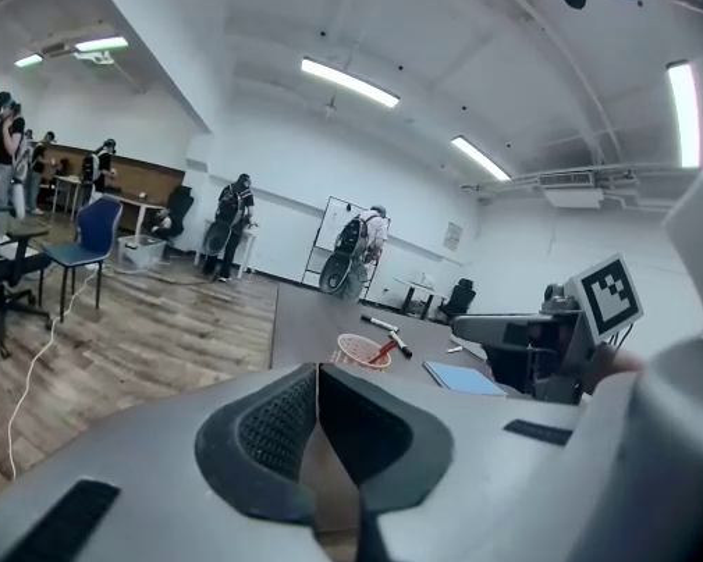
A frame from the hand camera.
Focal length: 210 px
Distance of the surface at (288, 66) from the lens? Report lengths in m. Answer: 2.064 m
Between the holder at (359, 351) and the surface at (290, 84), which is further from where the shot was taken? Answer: the surface at (290, 84)
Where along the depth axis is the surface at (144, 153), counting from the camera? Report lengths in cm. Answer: 220.6 cm
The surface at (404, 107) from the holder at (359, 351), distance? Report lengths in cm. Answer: 369.0 cm
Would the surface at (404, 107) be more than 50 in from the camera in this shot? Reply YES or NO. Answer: YES
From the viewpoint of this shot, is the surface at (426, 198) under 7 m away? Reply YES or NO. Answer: YES
